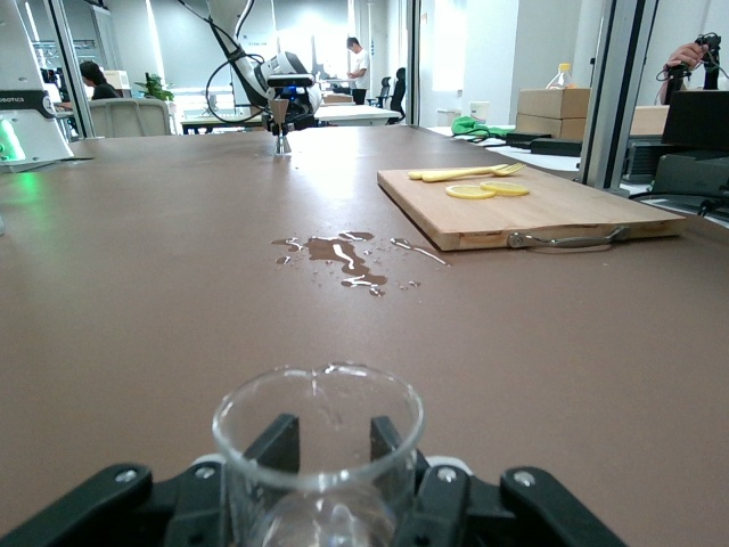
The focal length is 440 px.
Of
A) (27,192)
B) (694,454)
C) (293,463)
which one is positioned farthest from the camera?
(27,192)

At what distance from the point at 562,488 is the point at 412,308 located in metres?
0.19

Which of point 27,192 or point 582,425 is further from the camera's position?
point 27,192

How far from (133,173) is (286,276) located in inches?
25.10

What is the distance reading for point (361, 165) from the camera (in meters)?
0.84

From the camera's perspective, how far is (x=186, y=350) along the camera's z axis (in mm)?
251

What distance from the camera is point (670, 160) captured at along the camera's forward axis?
53.3cm

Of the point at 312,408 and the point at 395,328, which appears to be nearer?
the point at 312,408

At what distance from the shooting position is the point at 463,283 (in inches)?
12.91

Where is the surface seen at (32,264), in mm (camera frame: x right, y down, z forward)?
(-297, -9, 387)

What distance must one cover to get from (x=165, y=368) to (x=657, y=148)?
2.304 feet

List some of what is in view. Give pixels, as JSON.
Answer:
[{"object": "clear faceted glass cup", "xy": [316, 449]}]

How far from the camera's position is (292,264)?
369mm

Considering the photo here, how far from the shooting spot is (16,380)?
0.23m

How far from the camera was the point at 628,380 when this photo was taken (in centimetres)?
21.6

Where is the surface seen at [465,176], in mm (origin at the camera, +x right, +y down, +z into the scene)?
(134, -136, 601)

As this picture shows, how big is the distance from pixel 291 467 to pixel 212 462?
0.075 feet

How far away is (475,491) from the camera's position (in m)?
0.11
